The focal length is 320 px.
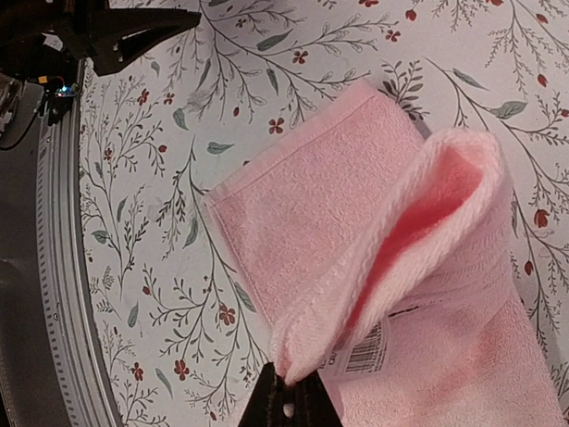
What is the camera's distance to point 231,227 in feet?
0.725

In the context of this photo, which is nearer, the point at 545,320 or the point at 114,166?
the point at 545,320

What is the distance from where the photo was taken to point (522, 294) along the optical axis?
0.148 metres

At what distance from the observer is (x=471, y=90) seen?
175 millimetres

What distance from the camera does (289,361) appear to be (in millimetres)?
88

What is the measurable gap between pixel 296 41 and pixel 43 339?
19.90 inches

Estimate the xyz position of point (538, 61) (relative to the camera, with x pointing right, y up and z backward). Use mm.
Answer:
(180, 108, -155)

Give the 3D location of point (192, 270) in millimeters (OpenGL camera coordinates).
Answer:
(-74, -46, -244)

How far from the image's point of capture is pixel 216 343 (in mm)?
227

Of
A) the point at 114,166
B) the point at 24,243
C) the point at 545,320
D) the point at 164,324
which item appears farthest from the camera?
the point at 24,243

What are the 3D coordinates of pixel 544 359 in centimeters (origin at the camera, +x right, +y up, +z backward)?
(15.7, -8.8, -13.1)

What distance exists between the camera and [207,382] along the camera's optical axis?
0.225 metres

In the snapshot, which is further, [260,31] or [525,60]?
[260,31]

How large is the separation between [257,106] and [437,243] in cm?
19.3

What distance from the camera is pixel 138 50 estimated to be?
0.198 m

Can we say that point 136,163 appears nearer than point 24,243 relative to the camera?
Yes

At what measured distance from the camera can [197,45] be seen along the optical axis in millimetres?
285

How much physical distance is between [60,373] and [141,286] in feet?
0.776

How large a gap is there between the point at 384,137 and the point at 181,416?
27.9cm

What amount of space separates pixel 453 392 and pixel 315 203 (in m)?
0.149

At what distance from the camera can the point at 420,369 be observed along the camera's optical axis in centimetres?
15.0

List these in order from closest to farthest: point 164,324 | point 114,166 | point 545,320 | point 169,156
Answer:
point 545,320 < point 164,324 < point 169,156 < point 114,166

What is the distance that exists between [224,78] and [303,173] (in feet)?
0.418
